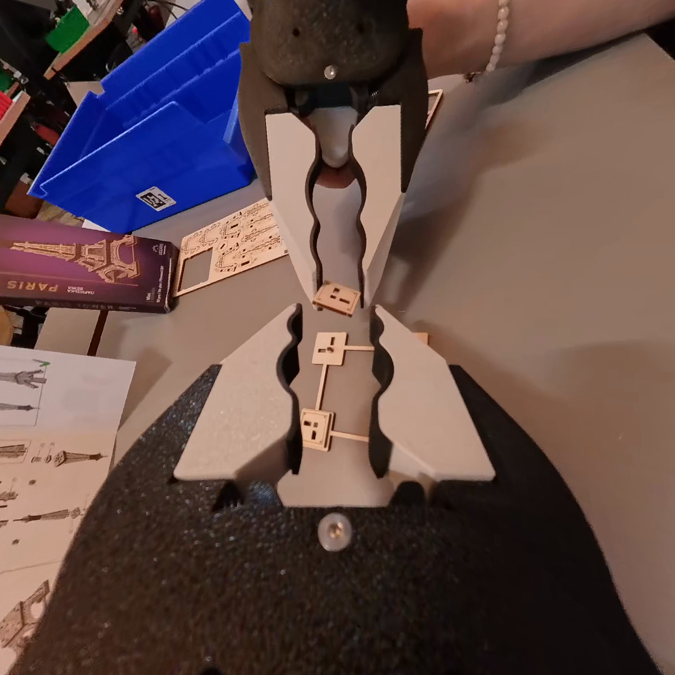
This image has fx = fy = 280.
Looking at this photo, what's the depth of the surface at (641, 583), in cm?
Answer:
about 11.5 cm
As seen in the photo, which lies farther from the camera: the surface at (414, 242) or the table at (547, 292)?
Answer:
the surface at (414, 242)
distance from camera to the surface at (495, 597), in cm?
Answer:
about 4.3 cm
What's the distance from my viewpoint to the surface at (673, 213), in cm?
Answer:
about 15.6 cm
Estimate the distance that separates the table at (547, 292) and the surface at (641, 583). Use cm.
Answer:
about 13.7 cm
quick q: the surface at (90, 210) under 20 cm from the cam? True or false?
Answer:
false
